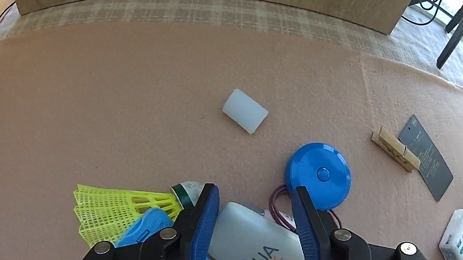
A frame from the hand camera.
Tell me how wide the small white cap seen at (240, 107) is.
Answer:
Approximately 2.0 cm.
How long is the small white cap seen at (240, 107) from one end to the other?
Answer:
Approximately 2.9 cm.
